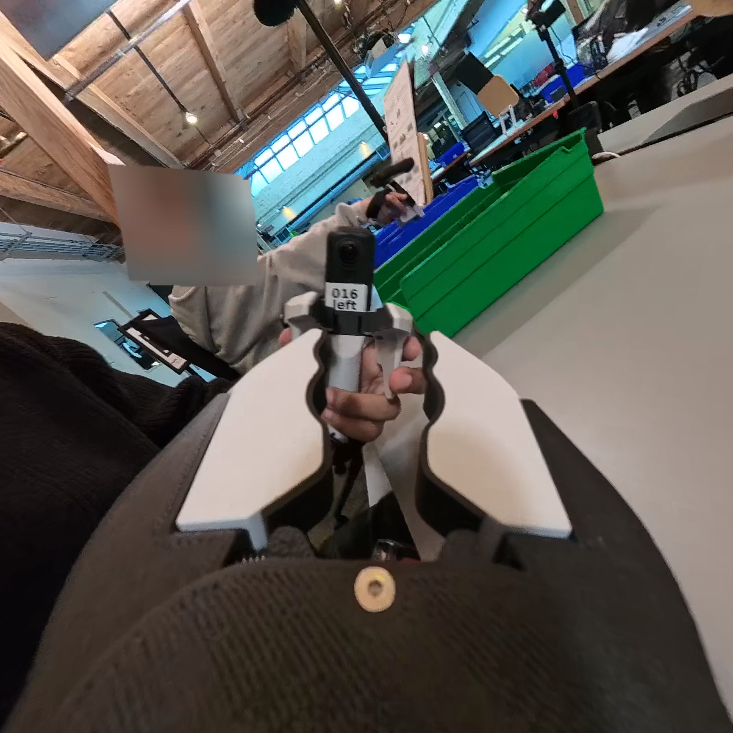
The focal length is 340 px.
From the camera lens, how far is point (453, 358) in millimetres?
110

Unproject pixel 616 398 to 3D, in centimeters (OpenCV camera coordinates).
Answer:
(15.9, 2.0, 21.2)

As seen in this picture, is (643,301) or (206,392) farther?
(206,392)

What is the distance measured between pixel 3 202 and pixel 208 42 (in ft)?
8.793

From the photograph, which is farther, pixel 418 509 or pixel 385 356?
pixel 385 356

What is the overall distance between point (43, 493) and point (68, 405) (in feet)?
0.318

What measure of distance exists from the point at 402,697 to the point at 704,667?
4.2cm

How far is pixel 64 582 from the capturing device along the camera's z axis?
21.1 centimetres

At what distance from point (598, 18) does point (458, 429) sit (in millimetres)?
2676

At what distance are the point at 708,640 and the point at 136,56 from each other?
504.4 cm

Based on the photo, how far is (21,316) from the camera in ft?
10.725

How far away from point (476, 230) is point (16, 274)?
4909mm

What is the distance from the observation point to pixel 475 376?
0.333 ft

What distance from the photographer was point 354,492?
5.160ft

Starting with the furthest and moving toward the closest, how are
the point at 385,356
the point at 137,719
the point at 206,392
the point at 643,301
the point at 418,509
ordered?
the point at 206,392 > the point at 643,301 > the point at 385,356 > the point at 418,509 > the point at 137,719

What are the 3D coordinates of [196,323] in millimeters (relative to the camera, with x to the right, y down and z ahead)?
(-501, -132, 1030)

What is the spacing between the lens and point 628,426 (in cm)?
19.3

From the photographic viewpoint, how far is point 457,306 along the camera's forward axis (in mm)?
420

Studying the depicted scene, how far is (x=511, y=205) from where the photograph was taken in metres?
0.385

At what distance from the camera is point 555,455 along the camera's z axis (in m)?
0.077

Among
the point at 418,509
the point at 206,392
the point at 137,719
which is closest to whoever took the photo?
the point at 137,719

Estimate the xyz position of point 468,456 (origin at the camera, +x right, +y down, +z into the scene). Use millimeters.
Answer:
(23, 20, 77)
